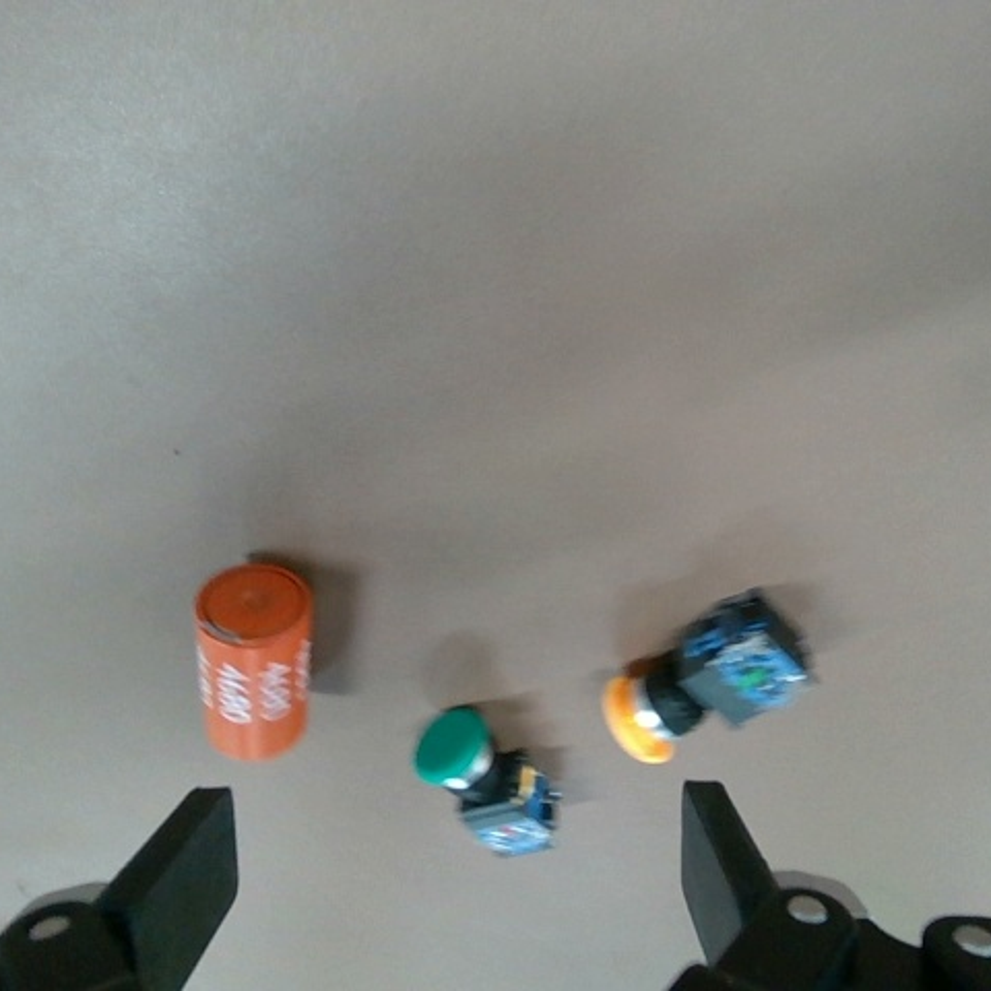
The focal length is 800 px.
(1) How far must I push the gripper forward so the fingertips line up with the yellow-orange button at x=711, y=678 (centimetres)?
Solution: 13.7cm.
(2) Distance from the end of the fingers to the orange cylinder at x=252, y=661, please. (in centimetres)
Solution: 17.7cm.
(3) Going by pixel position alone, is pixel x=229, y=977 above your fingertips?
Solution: No.
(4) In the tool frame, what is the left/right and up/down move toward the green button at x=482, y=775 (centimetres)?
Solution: Left 0.4cm, down 7.7cm.
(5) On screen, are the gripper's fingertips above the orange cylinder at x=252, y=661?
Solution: No.
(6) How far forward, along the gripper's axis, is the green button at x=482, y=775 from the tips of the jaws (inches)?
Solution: 7.5in.
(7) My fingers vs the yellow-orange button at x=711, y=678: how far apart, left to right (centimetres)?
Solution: Right 8.5cm.
